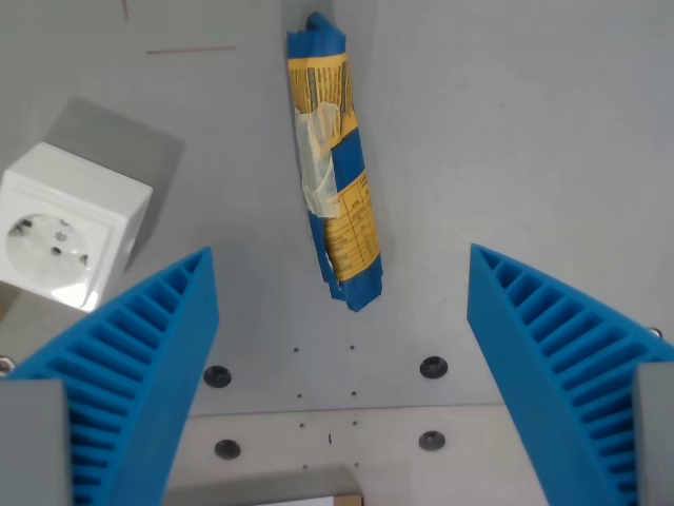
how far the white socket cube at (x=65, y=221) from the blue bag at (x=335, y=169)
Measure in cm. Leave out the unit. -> 13.6
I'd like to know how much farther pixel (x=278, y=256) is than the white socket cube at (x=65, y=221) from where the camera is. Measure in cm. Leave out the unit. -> 6.1
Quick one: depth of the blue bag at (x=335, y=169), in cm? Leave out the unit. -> 32.2
